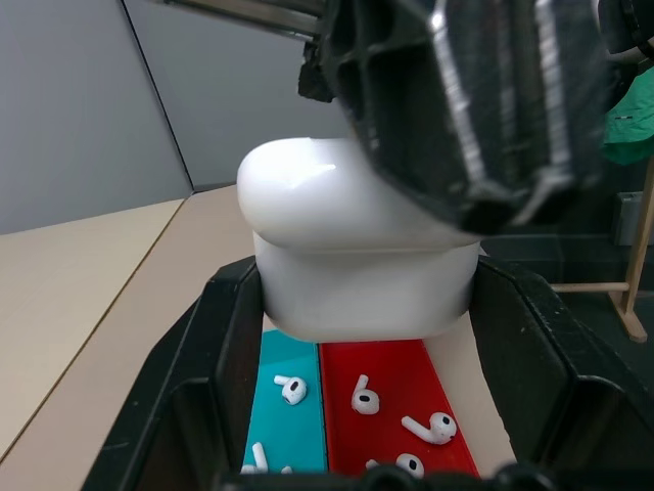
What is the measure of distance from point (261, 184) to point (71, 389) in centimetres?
36.1

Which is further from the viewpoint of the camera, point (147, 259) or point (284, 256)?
point (147, 259)

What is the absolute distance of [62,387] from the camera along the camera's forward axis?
338 mm

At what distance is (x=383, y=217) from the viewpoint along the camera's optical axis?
0.068m

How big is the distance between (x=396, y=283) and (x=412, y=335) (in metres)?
0.014

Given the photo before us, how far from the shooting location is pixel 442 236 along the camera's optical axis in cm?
7.1

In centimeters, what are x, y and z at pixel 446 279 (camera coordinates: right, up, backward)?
(2.5, -0.7, -8.5)

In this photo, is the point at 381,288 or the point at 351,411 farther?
the point at 351,411

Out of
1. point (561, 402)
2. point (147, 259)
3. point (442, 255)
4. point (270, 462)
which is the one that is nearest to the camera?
point (561, 402)

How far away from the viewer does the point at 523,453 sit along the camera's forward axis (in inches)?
2.70

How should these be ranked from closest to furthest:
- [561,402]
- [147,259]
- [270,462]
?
[561,402] → [270,462] → [147,259]

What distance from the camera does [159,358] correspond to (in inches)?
2.50

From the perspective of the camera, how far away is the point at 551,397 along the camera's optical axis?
0.199 ft

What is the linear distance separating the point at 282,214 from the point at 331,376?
0.227 m

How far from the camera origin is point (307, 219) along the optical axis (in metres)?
0.069

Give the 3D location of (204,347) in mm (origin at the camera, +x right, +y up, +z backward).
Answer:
(-19, -16, -64)

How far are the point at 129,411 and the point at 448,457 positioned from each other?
204 mm

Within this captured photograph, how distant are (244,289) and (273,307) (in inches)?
0.61

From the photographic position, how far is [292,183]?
6.7 cm

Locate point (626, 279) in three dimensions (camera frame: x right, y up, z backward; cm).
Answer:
(79.0, -8.6, -103.4)

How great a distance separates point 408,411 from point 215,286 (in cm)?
20.2

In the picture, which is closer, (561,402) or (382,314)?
(561,402)

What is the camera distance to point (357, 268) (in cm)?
8.4
